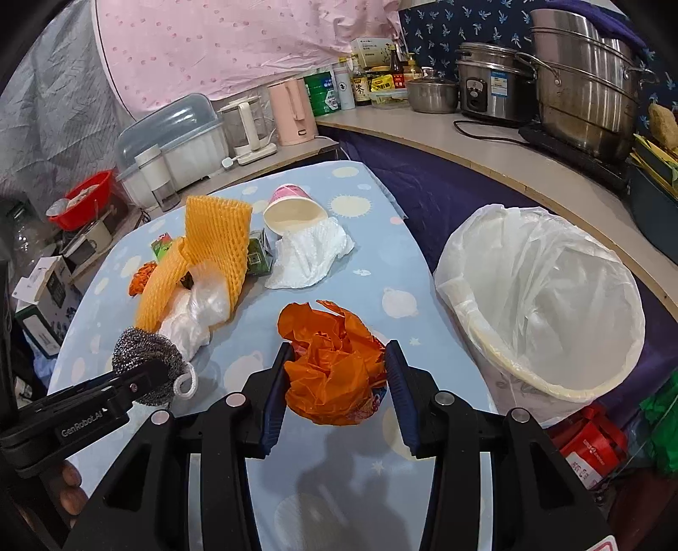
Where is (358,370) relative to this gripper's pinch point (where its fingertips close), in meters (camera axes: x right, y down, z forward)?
(0.006, -0.003, -0.030)

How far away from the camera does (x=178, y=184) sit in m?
0.691

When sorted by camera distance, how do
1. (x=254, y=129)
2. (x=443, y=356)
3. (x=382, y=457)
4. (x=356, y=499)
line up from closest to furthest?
(x=356, y=499), (x=382, y=457), (x=443, y=356), (x=254, y=129)

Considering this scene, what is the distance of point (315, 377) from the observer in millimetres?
97

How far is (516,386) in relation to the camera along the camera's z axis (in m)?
0.164

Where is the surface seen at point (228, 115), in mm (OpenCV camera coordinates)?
(-374, -564, 681)

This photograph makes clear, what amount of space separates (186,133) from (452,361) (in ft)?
2.968

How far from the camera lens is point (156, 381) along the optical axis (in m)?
0.140

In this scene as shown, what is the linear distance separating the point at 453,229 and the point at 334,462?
2.024 feet

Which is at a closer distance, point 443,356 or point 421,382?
point 421,382

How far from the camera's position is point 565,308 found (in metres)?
0.276

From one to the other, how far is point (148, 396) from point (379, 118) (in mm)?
847

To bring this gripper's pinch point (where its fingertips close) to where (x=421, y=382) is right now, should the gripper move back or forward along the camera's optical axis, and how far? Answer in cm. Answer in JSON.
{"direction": "back", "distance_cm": 4.4}

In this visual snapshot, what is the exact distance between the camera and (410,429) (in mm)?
71

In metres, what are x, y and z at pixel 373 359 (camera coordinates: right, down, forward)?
(0.014, 0.033, 0.112)

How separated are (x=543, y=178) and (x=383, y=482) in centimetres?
47.7

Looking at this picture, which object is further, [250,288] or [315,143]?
[315,143]

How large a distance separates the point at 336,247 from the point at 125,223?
884mm

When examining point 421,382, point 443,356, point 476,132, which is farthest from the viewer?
point 476,132

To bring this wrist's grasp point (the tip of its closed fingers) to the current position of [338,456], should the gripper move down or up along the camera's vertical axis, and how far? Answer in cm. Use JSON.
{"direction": "down", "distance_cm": 8.9}

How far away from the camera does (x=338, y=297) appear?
0.881 feet

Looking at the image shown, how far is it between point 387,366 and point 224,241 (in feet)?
0.661

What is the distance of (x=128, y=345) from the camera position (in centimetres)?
14.1

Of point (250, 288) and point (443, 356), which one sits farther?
point (250, 288)

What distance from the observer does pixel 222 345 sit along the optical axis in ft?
0.807

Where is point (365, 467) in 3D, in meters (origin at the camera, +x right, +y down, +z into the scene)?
(0.018, 0.131, 0.155)

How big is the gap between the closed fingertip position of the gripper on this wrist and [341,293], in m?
0.146
